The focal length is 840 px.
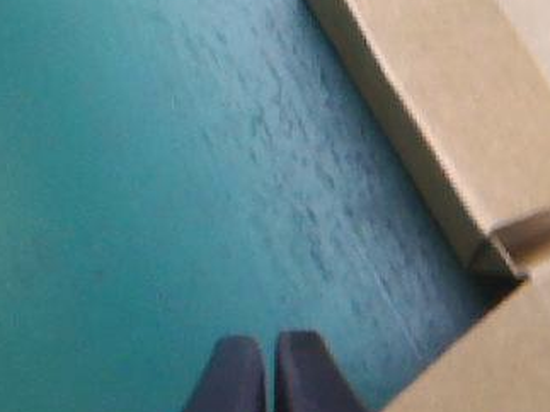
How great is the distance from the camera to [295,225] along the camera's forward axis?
40.2 centimetres

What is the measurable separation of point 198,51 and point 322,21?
0.066 meters

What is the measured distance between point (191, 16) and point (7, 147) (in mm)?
117

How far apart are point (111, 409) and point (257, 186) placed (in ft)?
0.410

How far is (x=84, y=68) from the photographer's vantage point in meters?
0.436

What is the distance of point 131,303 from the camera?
40.4cm

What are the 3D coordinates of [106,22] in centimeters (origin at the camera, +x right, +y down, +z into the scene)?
(-8.9, -9.7, 44.1)

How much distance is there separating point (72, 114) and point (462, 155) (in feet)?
0.697

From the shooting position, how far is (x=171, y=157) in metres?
0.419

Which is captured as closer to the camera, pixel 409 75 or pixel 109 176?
pixel 409 75

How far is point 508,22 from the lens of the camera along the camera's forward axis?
406 mm

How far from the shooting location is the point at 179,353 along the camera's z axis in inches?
15.58

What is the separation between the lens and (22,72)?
0.440m

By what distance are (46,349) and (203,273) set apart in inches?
3.27

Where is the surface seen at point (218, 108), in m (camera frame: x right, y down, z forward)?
(-0.028, -0.050, 0.422)

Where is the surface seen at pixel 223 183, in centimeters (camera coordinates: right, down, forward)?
(-2.5, -1.1, 41.2)

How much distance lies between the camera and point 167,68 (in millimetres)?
430

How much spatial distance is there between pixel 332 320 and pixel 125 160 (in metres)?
0.131

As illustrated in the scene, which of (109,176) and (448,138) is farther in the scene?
(109,176)

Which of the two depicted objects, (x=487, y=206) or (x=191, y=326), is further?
(x=191, y=326)

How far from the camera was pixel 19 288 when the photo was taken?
1.353 feet
